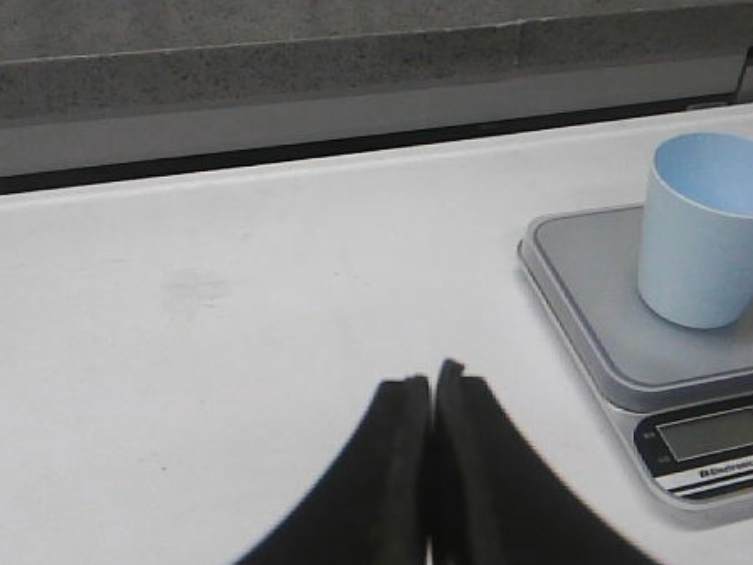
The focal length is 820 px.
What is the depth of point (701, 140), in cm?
43.2
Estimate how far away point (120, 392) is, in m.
0.431
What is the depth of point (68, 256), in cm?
51.6
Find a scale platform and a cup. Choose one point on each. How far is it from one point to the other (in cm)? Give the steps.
Scale platform: pixel (748, 409), depth ≈ 41.4 cm
Cup: pixel (725, 195), depth ≈ 44.1 cm
Gap in the image plane ≈ 10.8 cm
Depth gap = 44.1 - 41.4 = 2.7 cm
Distance = sqrt(gap in the image plane^2 + depth gap^2) = sqrt(10.8^2 + 2.7^2) = 11.1 cm
